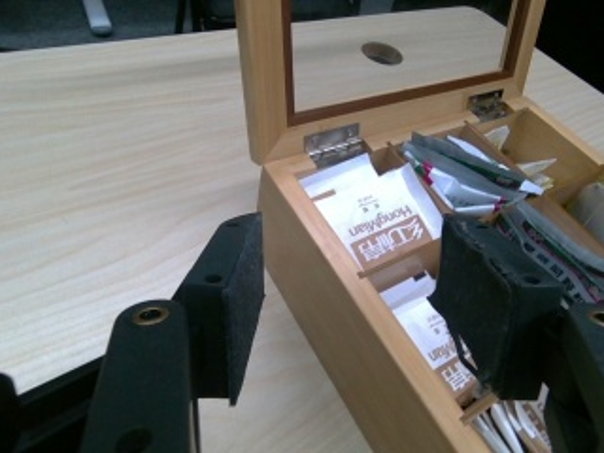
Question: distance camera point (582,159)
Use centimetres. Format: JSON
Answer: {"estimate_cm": 28}

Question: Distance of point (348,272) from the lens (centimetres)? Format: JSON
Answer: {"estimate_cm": 18}

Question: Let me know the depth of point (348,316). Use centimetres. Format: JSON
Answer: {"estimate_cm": 19}

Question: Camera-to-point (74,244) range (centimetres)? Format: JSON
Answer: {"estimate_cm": 25}

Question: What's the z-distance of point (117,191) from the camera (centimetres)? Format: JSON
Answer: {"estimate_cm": 28}

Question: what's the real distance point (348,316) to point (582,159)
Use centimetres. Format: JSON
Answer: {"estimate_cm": 22}

